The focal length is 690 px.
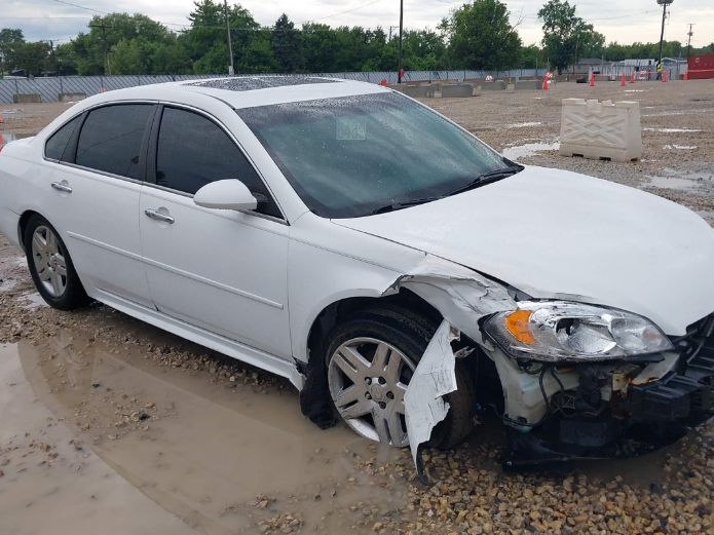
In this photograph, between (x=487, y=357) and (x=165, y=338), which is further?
(x=165, y=338)

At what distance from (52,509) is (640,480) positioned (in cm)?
249

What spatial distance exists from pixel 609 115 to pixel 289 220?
32.8 ft

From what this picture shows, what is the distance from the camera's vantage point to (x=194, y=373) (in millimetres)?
4161

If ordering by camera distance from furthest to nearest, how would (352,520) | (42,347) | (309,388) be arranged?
(42,347) → (309,388) → (352,520)

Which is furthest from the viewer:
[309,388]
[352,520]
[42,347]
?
[42,347]

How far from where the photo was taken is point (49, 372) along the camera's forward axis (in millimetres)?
4286

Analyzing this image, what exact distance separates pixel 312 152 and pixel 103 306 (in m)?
2.62

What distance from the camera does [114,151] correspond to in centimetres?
431

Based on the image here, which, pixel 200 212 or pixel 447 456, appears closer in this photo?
pixel 447 456

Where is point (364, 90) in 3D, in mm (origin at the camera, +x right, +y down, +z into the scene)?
(46, -1118, 4338)

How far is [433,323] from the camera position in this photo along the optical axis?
2.88m

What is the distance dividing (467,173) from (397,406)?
144 cm

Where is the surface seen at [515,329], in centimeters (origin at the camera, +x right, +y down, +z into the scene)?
(59, 23, 259)

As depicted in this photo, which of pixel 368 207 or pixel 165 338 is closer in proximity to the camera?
pixel 368 207

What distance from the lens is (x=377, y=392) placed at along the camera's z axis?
3.10 metres

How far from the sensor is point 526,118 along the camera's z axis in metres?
21.6

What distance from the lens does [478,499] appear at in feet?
9.25

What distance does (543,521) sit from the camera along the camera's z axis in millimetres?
2675

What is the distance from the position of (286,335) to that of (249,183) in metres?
0.78

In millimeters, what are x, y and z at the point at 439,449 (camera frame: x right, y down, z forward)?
(365, 807, 3063)

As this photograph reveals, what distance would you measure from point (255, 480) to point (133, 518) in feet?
1.74

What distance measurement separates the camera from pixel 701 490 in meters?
2.79
